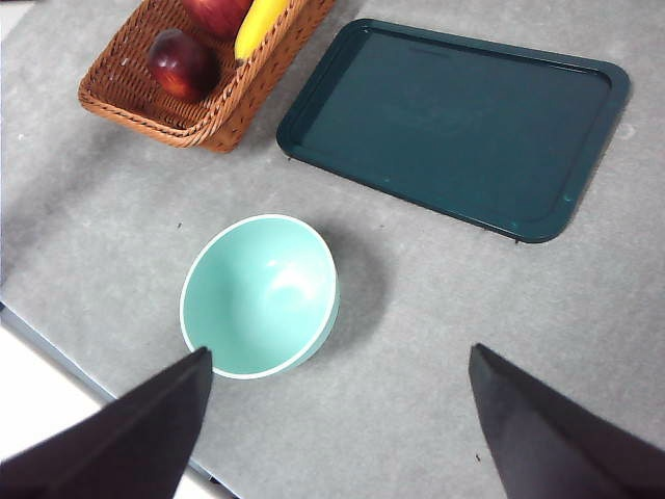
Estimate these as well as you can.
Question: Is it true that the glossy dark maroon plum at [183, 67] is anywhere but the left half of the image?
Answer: no

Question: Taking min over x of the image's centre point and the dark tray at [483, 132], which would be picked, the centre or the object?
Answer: the centre

